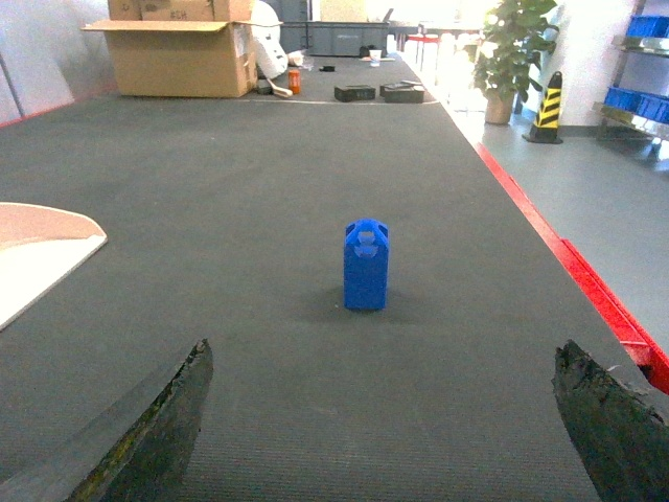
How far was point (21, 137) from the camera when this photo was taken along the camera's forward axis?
3.555 feet

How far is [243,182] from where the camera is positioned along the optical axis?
800mm

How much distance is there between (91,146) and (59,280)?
25.39 inches

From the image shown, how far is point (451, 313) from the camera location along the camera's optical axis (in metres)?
0.46

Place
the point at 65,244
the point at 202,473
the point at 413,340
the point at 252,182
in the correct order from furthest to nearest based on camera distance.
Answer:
1. the point at 252,182
2. the point at 65,244
3. the point at 413,340
4. the point at 202,473

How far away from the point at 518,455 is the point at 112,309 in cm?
42.6

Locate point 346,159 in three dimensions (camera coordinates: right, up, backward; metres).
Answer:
(0.008, 0.220, -0.932)

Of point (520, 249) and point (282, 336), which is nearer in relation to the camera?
point (282, 336)

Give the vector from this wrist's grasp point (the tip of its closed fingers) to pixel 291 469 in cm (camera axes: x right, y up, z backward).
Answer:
(-4.7, -13.3, -20.3)

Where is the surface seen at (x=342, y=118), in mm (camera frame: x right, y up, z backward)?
(-2, 429, -1281)

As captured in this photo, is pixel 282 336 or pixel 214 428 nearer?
pixel 214 428

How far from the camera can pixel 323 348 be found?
405mm

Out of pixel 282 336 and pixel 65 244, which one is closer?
pixel 282 336

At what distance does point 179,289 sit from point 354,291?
0.21m

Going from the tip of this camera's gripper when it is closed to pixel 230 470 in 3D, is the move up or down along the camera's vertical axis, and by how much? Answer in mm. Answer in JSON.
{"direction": "down", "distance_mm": 134}

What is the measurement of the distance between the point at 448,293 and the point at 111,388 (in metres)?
0.36

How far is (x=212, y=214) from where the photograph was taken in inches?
26.47

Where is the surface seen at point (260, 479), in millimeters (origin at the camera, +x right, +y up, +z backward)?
(-59, -161, -299)

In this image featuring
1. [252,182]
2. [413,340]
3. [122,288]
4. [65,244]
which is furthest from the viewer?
[252,182]

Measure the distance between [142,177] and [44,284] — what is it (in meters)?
0.39

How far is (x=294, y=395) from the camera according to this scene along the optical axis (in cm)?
35.7

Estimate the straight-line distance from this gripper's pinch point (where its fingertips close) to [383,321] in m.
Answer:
0.34

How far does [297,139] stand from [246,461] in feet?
2.90

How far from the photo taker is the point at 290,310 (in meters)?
0.46

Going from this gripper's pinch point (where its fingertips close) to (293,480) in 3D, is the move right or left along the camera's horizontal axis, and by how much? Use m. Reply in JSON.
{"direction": "left", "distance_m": 0.045}

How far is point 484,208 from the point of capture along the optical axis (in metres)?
0.71

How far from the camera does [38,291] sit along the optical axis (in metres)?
0.48
